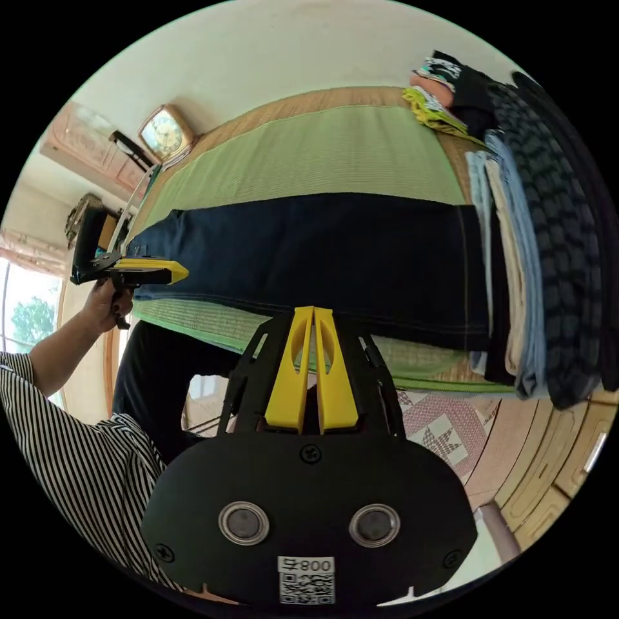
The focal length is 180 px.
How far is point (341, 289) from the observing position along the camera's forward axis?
0.223 meters

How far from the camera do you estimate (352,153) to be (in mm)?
277

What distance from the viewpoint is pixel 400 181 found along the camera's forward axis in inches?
9.48

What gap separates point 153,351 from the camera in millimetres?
368

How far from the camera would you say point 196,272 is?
1.083ft

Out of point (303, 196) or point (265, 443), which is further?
point (303, 196)

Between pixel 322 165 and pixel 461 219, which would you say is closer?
pixel 461 219

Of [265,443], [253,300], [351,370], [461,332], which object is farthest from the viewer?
[253,300]

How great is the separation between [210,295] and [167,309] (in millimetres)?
152

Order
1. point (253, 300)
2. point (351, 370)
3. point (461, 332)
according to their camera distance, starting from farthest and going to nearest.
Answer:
1. point (253, 300)
2. point (461, 332)
3. point (351, 370)

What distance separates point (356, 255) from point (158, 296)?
0.458 m

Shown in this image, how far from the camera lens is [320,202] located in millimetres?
263

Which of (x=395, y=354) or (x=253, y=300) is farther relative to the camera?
(x=253, y=300)

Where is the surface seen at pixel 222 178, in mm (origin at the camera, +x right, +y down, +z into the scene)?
(-258, -387, 391)

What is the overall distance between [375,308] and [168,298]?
17.17 inches

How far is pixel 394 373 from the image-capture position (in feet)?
0.602

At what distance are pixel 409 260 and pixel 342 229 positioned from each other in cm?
10.3

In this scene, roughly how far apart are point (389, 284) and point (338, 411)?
0.592 feet

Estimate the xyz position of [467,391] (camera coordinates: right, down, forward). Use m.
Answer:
(0.178, 0.088, 0.152)

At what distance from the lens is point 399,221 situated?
21.8 centimetres

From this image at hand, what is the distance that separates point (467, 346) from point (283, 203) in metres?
0.353

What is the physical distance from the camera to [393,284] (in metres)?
0.204

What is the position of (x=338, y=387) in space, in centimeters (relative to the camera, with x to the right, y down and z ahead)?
(1.0, 3.0, 7.0)
